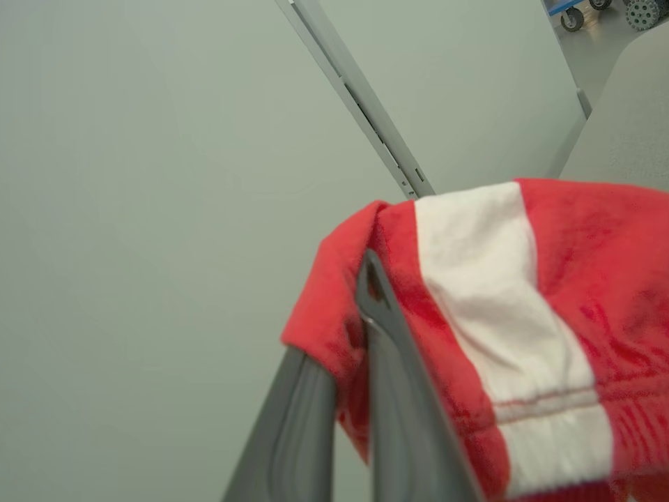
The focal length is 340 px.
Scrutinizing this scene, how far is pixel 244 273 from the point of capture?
0.522 metres

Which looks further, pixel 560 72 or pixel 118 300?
pixel 560 72

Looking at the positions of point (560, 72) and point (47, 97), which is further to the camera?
point (560, 72)

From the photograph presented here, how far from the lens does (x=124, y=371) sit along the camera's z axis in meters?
0.430

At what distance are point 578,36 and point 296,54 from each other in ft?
8.456

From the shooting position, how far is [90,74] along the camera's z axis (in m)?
0.395

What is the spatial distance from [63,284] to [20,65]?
9.77 inches

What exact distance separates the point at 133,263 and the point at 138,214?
0.063 metres

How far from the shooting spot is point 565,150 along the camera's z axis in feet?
3.433

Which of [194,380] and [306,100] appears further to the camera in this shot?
[306,100]

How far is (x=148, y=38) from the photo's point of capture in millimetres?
431

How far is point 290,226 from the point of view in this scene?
0.568 m

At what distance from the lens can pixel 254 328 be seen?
0.525 meters

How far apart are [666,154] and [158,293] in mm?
752

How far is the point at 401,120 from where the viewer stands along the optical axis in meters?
0.716

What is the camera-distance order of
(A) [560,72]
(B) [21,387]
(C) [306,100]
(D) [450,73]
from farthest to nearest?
1. (A) [560,72]
2. (D) [450,73]
3. (C) [306,100]
4. (B) [21,387]

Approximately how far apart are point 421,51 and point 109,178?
68.1 cm

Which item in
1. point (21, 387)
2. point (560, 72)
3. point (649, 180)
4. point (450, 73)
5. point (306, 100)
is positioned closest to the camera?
point (21, 387)

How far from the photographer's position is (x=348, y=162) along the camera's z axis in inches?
25.25

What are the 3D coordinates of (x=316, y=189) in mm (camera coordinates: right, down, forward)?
(-31, -109, 599)

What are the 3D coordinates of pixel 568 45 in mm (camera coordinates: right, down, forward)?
(1557, -1364, 2129)

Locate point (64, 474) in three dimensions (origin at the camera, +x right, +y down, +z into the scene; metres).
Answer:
(-0.315, 0.261, 0.390)

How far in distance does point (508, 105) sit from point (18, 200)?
103.7cm
